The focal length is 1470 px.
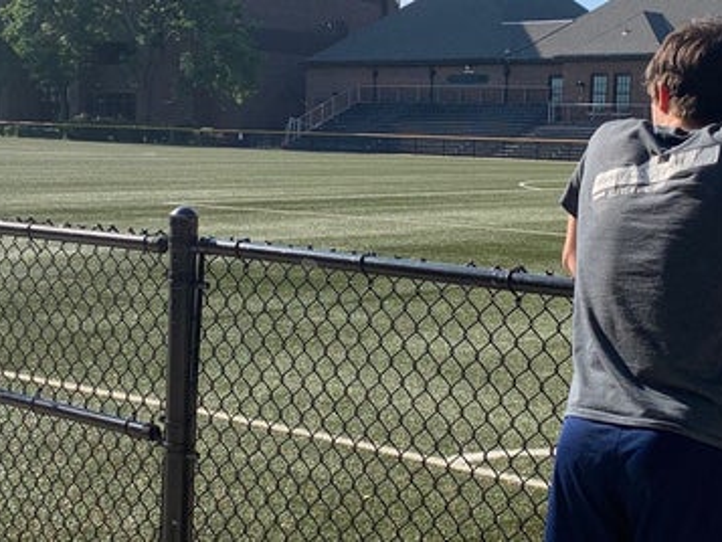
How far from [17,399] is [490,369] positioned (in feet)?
14.3

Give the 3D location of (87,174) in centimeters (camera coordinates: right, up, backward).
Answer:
(-584, 206, -3134)

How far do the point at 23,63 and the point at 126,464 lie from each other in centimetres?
7544

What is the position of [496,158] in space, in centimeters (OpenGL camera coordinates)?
(509, 422, -5526)

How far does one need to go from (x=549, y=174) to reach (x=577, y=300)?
36.3 meters

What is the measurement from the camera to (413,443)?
6.79m

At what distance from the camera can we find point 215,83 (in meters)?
73.6

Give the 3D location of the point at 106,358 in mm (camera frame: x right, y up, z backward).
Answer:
(-1551, -535, -8917)

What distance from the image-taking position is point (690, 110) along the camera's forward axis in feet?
9.67

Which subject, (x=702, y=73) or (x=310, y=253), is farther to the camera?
(x=310, y=253)

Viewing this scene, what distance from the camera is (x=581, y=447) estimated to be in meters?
3.01

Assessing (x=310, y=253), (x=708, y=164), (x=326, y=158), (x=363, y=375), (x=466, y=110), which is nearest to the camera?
(x=708, y=164)

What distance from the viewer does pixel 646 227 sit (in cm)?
292

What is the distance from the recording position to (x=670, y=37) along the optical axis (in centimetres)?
300

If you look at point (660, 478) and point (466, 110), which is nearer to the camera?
point (660, 478)

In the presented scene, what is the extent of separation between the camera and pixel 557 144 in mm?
58269

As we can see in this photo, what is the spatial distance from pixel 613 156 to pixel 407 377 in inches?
221

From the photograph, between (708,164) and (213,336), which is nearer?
(708,164)

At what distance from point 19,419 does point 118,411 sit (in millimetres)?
521

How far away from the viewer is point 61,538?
5505 mm

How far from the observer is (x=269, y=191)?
89.1 feet

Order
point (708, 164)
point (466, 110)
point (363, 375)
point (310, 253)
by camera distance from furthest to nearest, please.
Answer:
point (466, 110), point (363, 375), point (310, 253), point (708, 164)

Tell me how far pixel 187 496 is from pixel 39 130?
222 feet
